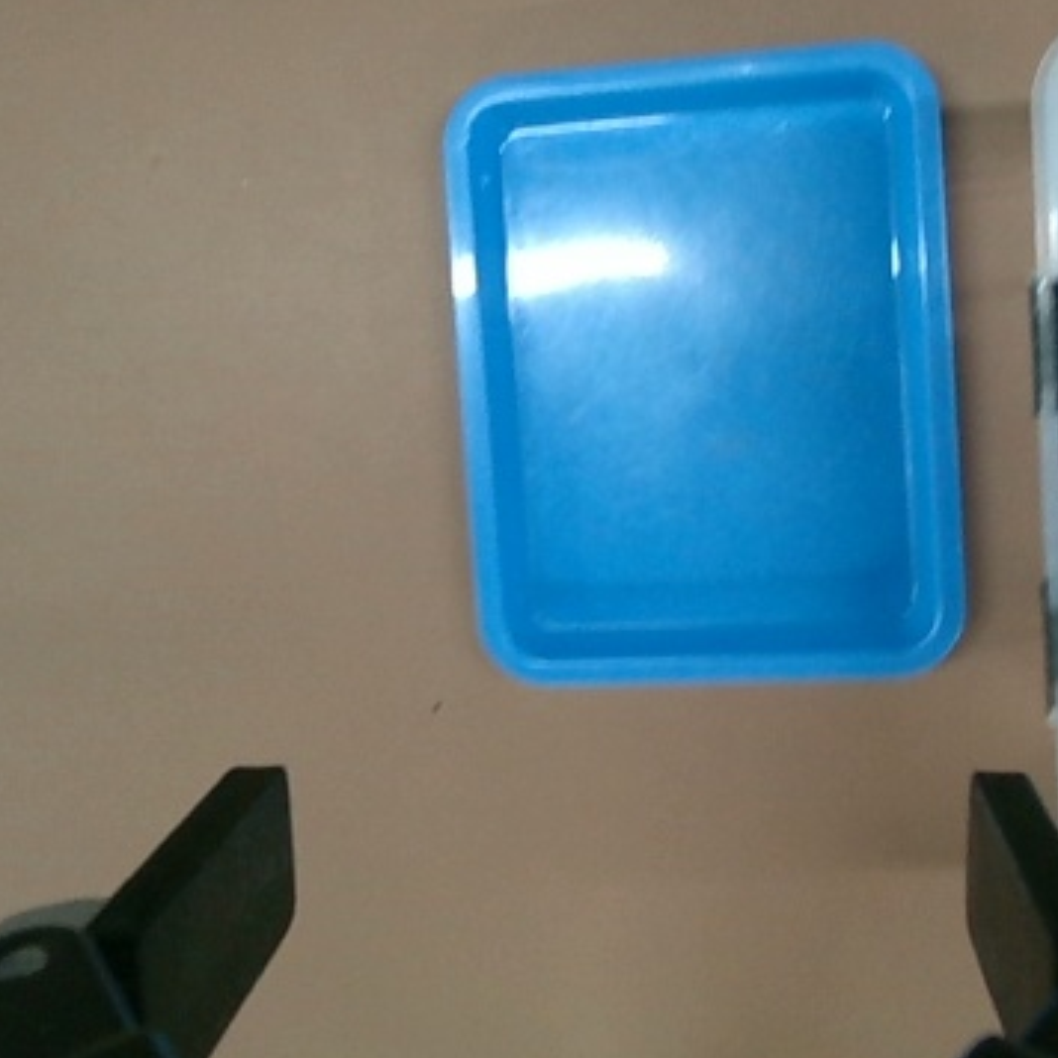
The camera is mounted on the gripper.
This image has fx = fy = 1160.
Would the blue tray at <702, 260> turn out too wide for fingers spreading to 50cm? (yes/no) no
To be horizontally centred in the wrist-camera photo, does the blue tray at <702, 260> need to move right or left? left
